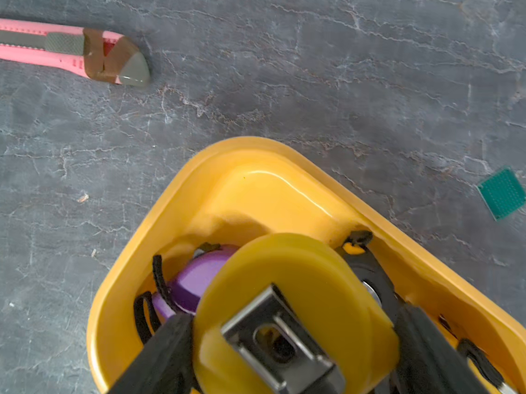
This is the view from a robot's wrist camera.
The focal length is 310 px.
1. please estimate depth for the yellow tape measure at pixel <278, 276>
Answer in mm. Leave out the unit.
90
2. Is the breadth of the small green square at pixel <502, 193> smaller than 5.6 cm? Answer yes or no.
yes
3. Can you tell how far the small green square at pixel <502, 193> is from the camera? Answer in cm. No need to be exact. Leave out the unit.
24
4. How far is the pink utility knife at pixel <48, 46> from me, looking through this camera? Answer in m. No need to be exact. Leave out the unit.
0.23
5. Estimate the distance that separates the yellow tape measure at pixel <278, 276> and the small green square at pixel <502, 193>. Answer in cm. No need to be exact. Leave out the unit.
22
